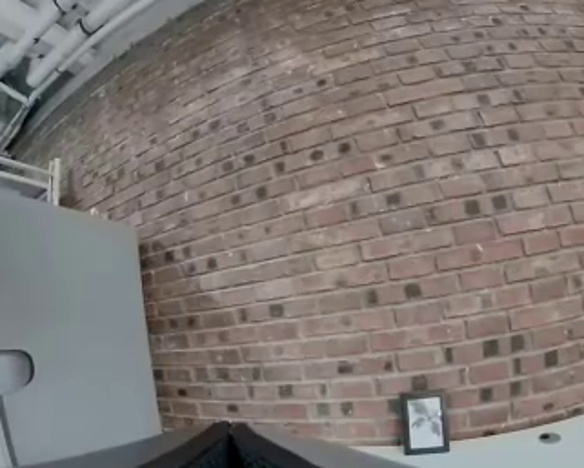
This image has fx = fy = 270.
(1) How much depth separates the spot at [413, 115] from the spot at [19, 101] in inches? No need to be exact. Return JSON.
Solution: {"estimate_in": 12}
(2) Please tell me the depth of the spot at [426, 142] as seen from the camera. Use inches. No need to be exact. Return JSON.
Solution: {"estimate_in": 28}
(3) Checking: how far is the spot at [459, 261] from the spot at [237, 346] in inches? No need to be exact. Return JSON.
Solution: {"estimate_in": 25}
